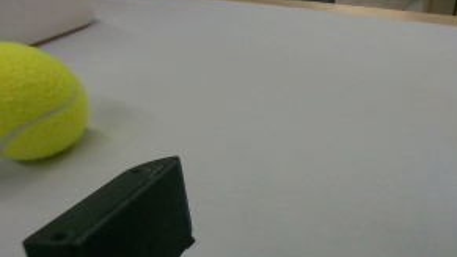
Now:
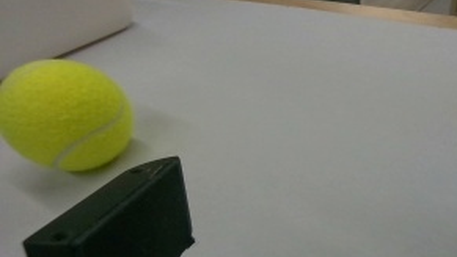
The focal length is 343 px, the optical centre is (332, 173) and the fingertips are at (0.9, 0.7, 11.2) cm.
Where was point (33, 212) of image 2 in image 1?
out of view
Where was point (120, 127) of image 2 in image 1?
[73, 113]
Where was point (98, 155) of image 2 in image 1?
[48, 142]
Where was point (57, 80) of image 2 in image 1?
[1, 60]
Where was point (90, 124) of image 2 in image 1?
[38, 107]
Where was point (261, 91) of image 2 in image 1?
[229, 82]
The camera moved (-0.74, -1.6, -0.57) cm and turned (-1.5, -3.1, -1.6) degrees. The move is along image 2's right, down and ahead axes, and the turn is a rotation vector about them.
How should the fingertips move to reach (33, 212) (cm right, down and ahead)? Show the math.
Match in image 1: out of view, so can't triangulate
Depth by eye ≈ 19.9 cm
Right of the camera ≈ -17.5 cm
Down from the camera ≈ 2.3 cm
From the fingertips = (right, down, depth) - fingertips = (-17.5, 2.3, 19.9) - (0.9, 0.7, 11.2) = (-18.4, 1.6, 8.7) cm
Between the fingers? no
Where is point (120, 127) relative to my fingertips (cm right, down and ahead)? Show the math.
Match in image 1: (73, 113)
Lens distortion: small
Corrected for the turn = (73, 113) rotated by (1.5, 3.1, 1.6) degrees = (102, 99)
Parallax in y = 99 - 127 = -28 px
Pixels from centre = 99 - 173 = -74 px
Depth = (focal length × move down - pixels from centre × move ahead) / parallax = (343 × (-1.6) - (-74) × (-0.57)) / (-28) = (-548.8 - 42.18) / (-28) = -590.98 / (-28) = 21.1 cm
Right of the camera ≈ -13.2 cm
Down from the camera ≈ -2.9 cm
From the fingertips = (right, down, depth) - fingertips = (-13.2, -2.9, 21.1) - (0.9, 0.7, 11.2) = (-14.1, -3.6, 9.9) cm
Between the fingers? no
